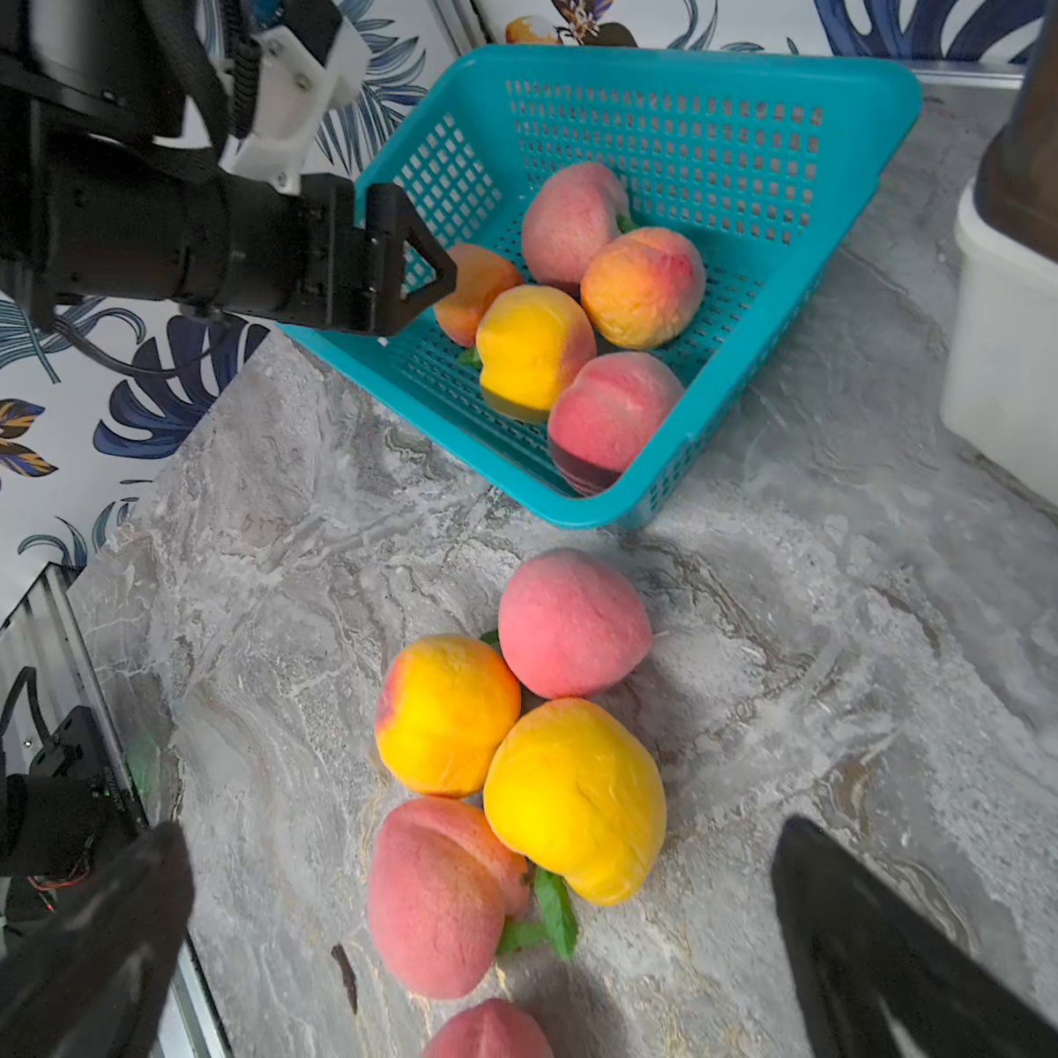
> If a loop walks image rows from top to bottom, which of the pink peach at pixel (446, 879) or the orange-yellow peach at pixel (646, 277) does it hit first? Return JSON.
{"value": "the orange-yellow peach"}
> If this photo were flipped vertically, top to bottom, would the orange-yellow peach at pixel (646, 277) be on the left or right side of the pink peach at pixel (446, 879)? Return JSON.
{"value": "right"}
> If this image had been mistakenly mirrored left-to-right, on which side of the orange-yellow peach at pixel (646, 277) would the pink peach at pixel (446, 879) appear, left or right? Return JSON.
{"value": "right"}
